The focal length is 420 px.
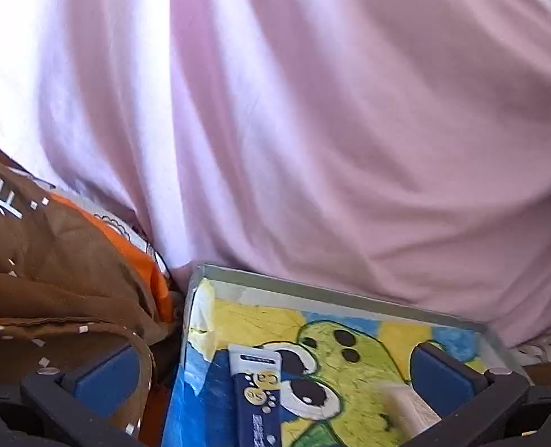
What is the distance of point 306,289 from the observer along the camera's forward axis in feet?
1.327

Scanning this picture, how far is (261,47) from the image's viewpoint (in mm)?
364

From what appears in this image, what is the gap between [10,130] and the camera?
0.311 m

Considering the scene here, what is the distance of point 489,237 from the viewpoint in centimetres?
43.5

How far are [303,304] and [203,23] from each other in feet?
0.928

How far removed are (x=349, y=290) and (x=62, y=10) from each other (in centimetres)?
38.6

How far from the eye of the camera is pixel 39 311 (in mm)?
178

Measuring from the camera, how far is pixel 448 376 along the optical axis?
105 mm

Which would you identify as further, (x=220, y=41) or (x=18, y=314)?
(x=220, y=41)

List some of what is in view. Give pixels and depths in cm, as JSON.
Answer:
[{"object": "navy stick sachet", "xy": [259, 412], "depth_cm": 27.3}, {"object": "shallow tray", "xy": [354, 364], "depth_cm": 36.8}]

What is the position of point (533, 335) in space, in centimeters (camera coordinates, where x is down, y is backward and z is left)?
(14.1, -45.7, -33.4)

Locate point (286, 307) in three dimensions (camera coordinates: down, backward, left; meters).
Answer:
(0.081, -0.405, -0.011)

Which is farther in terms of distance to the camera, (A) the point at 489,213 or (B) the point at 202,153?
(A) the point at 489,213

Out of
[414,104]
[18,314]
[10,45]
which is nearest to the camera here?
[18,314]

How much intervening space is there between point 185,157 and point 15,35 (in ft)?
0.657

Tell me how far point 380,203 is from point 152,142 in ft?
0.718

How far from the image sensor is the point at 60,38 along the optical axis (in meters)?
0.316

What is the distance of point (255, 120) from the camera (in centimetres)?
36.0
